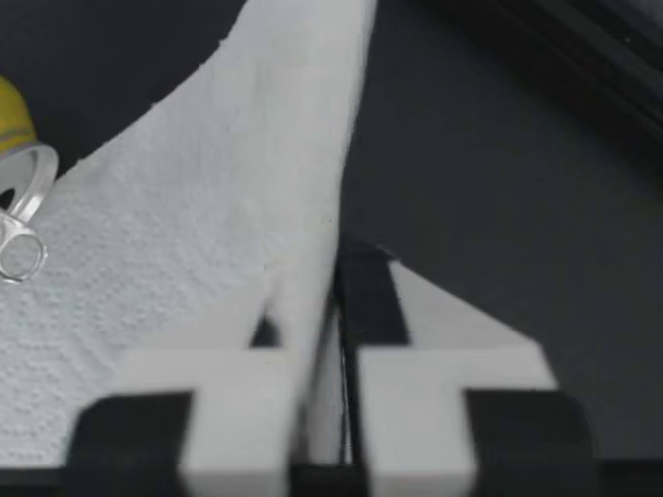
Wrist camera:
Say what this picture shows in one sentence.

A gripper is at a white, textured sheet on a dark surface, with part of a yellow can at the left edge.

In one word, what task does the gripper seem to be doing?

Wiping

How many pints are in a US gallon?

8 pints

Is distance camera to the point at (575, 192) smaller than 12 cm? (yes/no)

No

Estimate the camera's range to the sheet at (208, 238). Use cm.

Maybe 19.4 cm.

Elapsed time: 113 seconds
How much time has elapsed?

113 seconds

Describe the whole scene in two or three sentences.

A white, textured sheet that looks like a paper towel or cloth lies on a dark surface, with black and white gripper fingers reaching in from the bottom. At the left edge, part of a yellow can with a silver rim and pull tab is visible. The right side is mostly dark, with a ridge or edge in the upper corner.

